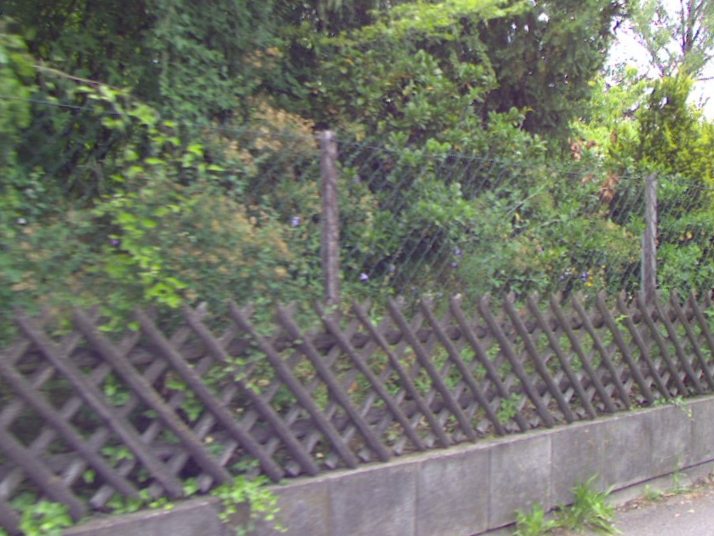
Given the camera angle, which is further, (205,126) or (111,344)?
(205,126)

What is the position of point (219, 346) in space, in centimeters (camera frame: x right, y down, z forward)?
(-51, 27, 307)

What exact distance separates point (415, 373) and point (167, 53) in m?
2.06

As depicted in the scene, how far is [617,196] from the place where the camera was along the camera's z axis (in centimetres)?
711

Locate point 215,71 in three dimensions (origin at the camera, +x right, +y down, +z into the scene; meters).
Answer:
(-0.72, -0.96, 4.29)

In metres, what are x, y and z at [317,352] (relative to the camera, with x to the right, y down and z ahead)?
(-0.17, 0.35, 3.66)

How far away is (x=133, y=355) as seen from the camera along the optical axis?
2.86 m

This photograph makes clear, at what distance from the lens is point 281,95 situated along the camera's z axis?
5.13m

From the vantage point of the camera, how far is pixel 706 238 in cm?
699

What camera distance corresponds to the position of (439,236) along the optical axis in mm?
4841

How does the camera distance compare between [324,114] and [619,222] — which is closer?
[324,114]

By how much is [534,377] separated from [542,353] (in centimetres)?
26

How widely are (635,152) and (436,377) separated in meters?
4.19

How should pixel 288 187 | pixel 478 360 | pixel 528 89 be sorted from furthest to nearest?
pixel 528 89 → pixel 288 187 → pixel 478 360

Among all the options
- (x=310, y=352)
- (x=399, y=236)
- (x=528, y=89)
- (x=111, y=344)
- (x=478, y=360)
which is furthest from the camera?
(x=528, y=89)

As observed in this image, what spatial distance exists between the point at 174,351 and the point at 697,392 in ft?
13.3

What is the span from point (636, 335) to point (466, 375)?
120cm

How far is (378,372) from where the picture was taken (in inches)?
175

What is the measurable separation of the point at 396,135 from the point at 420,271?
82 centimetres

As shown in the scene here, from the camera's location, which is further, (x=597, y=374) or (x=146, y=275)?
(x=597, y=374)

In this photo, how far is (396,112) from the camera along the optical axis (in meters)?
4.89

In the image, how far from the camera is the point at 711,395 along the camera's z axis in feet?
18.1

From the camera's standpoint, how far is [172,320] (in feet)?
10.2
